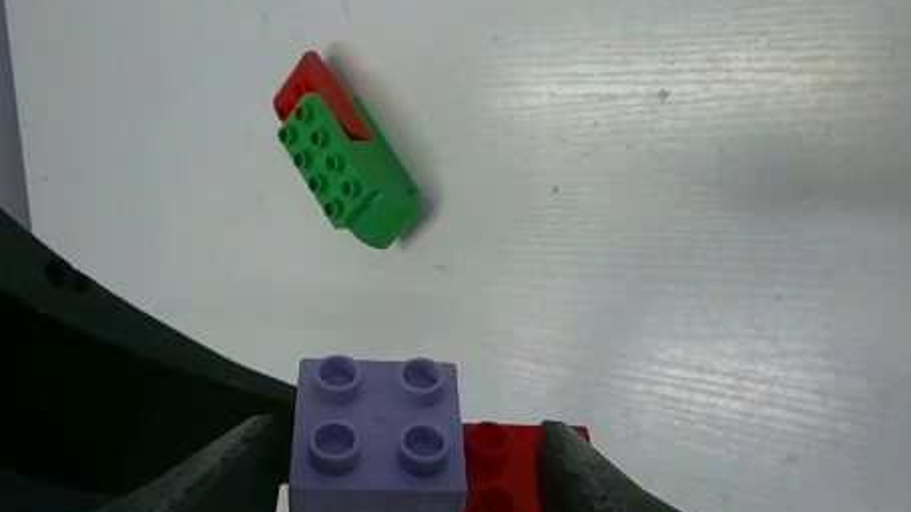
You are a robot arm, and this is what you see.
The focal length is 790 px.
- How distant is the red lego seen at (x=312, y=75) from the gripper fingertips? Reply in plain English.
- The red lego seen at (x=312, y=75) sits 30.3cm from the gripper's fingertips.
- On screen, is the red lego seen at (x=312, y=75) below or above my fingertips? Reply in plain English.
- The red lego seen at (x=312, y=75) appears above the fingertips in the 2D image.
